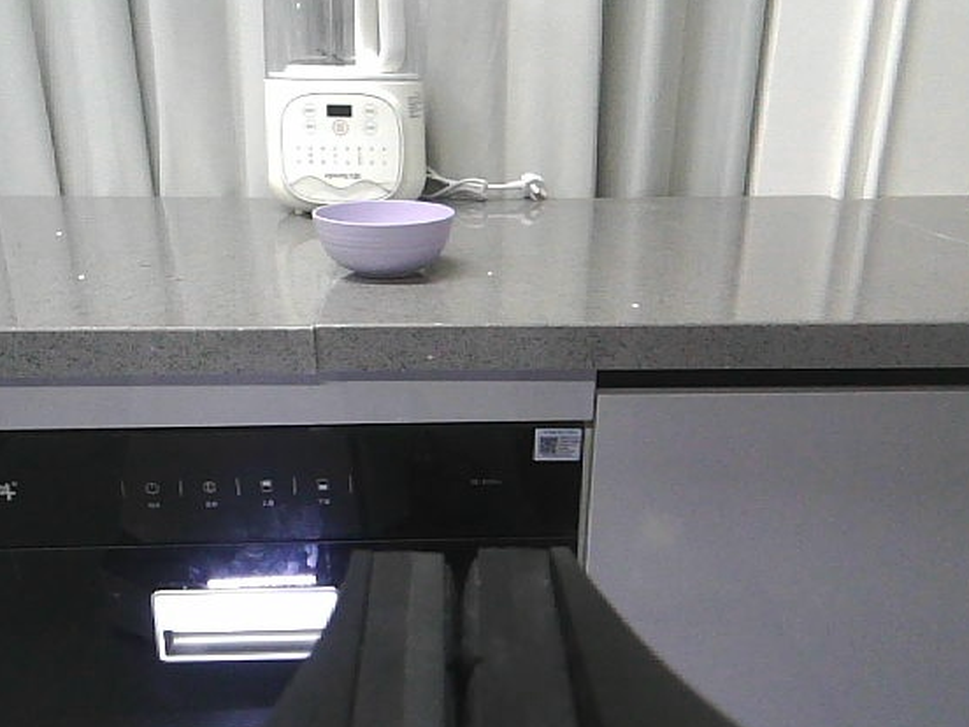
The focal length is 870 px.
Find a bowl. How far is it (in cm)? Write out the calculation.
Location: (376, 236)
Opposite edges: (320, 238), (446, 238)
Size in pixels = 446 - 320 = 126 px
Real size ≈ 11.5 cm
Distance from the camera = focal length * real size / size in pixels = 870 * 11.5 / 126 = 79.4 cm
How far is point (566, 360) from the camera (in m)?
0.695
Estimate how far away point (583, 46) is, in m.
1.214
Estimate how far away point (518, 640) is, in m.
0.093
